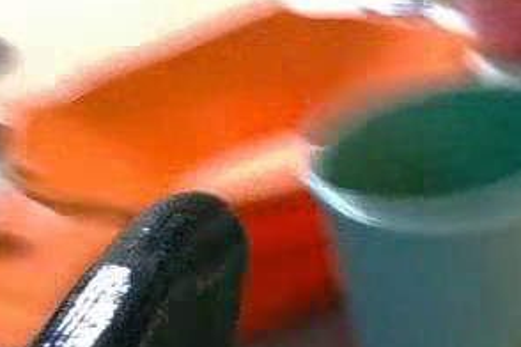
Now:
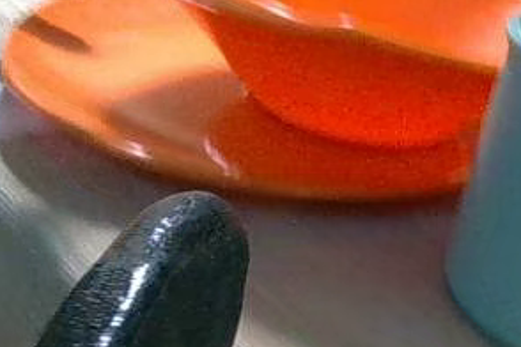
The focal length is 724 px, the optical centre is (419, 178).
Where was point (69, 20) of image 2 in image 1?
[11, 227]
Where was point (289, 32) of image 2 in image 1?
hidden
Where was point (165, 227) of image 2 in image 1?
on the gripper
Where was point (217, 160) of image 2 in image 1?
hidden
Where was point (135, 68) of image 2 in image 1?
[73, 254]
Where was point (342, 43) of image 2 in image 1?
hidden
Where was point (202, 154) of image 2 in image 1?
hidden
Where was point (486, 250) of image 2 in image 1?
out of view
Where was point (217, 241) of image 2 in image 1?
on the gripper
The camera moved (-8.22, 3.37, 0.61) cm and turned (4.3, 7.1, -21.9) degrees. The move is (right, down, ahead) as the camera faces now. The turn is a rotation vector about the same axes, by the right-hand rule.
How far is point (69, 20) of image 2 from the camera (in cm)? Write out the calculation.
Match in image 1: (11, 227)
Lens distortion: small
Corrected for the turn = (11, 227) rotated by (-4.3, -7.1, 21.9) degrees = (-113, 100)
Shift in x = -113 - 69 = -182 px
Pixels from centre = -113 - 419 = -532 px
Depth = (focal length × move right - pixels from centre × move ahead) / shift = (724 × (-8.22) - (-532) × 0.61) / (-182) = (-5951.28 - (-324.52)) / (-182) = -5626.76 / (-182) = 30.9 cm
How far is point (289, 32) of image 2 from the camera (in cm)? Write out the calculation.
Match in image 1: hidden, so can't triangulate
Estimated depth ≈ 20.6 cm
